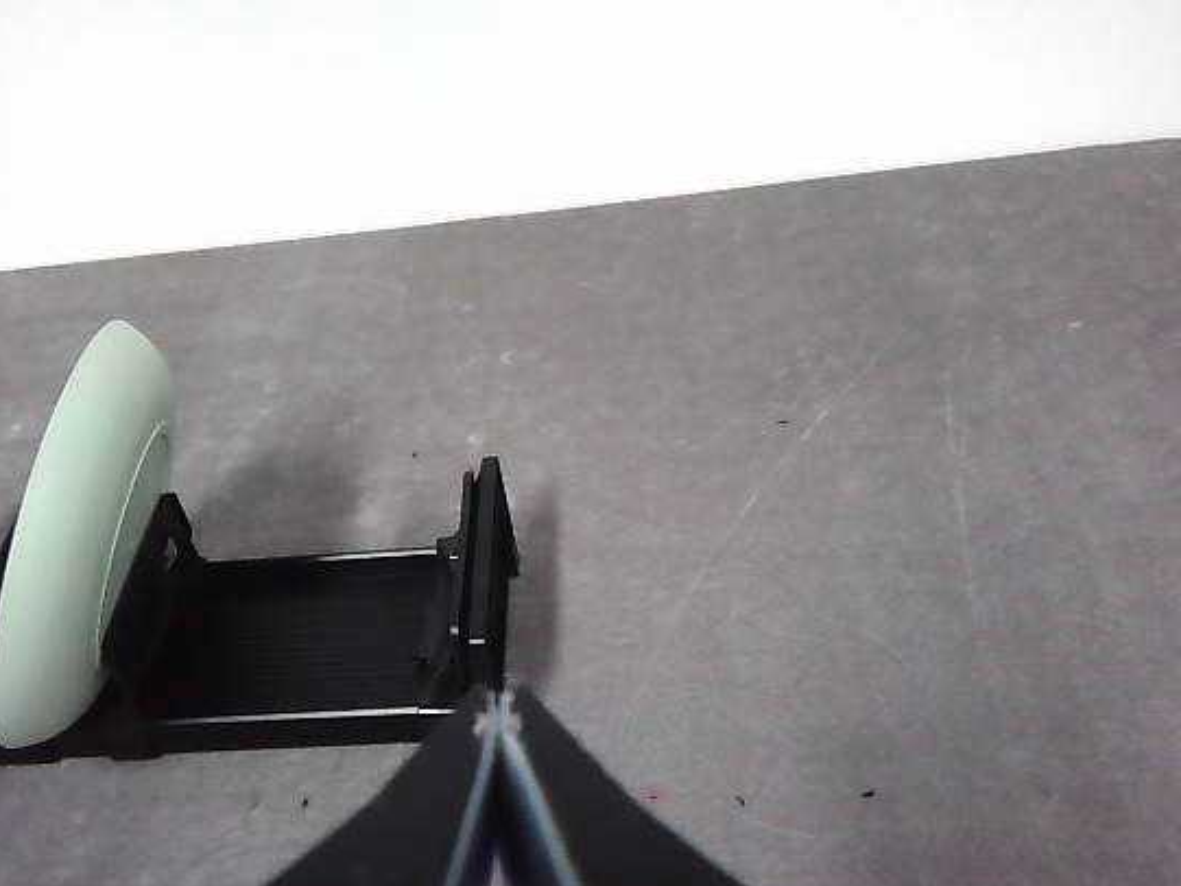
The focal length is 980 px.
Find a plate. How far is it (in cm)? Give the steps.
Position in the image: (97, 485)
Edges: (13, 746), (144, 337)
Apparent size = √((144 − 13)² + (746 − 337)²) = 429 px
Actual size ≈ 17.7 cm
Depth = focal length × actual size ÷ apparent size = 980 × 17.7 ÷ 429 = 40.4 cm
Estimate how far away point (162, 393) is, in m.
0.431
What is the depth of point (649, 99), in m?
0.756
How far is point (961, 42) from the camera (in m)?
0.722
